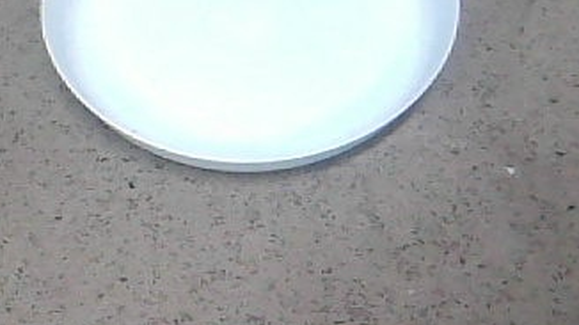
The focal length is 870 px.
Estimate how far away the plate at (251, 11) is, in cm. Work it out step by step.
True span ≈ 18.1 cm
Edge pixels: (41, 13), (457, 13)
Apparent span = 457 - 41 = 416 px
Distance = focal length * true span / apparent span = 870 * 18.1 / 416 = 37.9 cm
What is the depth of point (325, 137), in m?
0.361
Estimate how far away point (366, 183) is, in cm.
35.6
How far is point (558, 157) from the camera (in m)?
0.359
